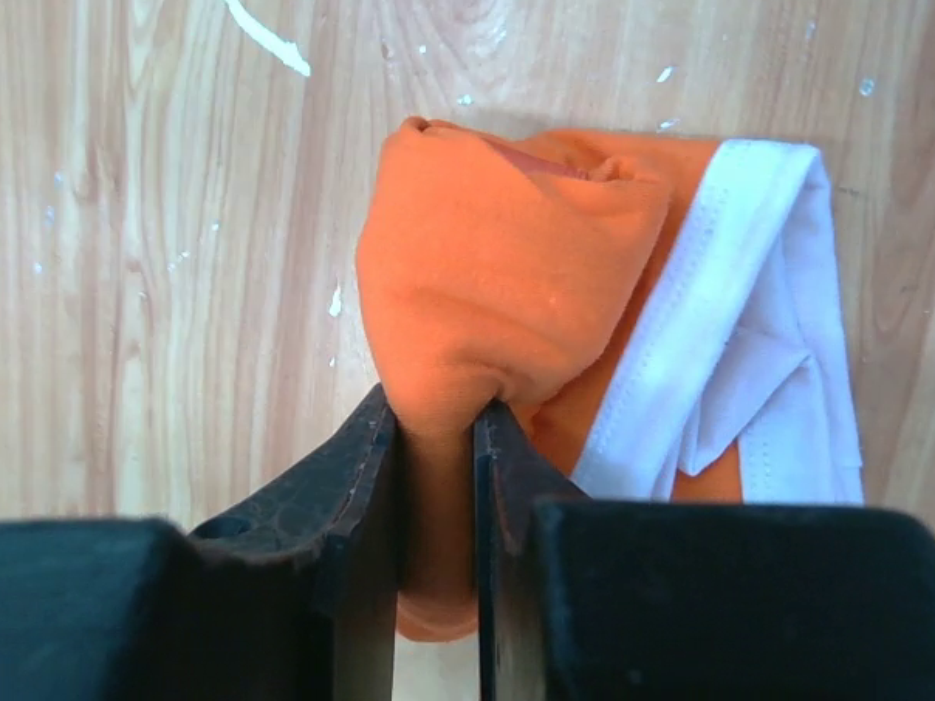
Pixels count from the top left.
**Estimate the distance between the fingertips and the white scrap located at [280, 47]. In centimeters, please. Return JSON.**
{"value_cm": 9.9}

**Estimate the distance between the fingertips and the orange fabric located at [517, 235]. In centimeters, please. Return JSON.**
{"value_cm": 4.7}

